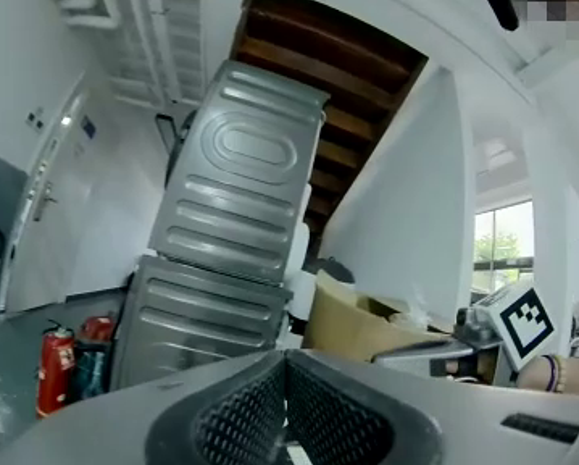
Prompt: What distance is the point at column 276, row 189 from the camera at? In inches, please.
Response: 34

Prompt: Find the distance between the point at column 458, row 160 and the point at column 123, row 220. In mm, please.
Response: 3711

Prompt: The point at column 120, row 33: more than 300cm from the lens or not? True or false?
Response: False.

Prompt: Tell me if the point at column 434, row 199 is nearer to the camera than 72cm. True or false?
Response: False.

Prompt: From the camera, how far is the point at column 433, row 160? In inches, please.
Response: 54

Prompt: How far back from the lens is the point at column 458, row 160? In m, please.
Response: 1.17

